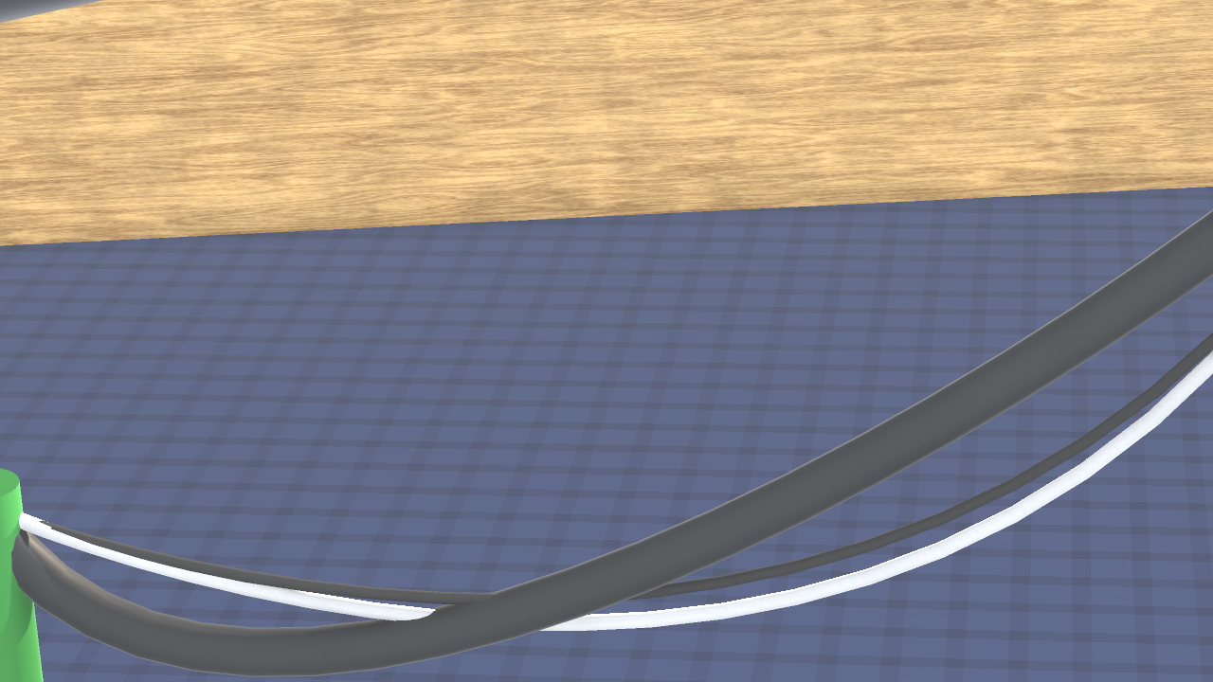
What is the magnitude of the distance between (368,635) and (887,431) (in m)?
0.141

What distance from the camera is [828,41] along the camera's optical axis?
12.556ft

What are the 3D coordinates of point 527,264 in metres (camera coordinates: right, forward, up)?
(-0.093, 3.755, 0.090)

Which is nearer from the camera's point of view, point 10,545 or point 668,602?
point 10,545

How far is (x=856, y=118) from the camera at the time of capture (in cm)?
386.5

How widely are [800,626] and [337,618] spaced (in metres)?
0.424

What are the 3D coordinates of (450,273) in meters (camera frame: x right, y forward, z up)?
(-0.183, 3.739, 0.079)

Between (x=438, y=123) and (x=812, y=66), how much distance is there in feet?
1.498

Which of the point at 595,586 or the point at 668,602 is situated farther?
the point at 668,602

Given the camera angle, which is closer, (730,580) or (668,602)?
(730,580)

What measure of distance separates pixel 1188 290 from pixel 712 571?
2257mm

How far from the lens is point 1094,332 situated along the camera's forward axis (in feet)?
2.433

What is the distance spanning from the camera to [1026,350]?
747 mm

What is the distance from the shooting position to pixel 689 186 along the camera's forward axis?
12.762 ft

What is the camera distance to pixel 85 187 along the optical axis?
12.669 ft

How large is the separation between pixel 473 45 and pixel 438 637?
305.5cm

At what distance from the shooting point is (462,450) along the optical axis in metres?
3.264

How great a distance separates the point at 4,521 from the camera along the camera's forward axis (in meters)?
0.789

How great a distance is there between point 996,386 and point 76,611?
23.6 cm

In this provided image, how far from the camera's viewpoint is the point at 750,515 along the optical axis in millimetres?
769

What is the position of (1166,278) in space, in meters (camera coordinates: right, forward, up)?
(0.129, 0.735, 0.015)
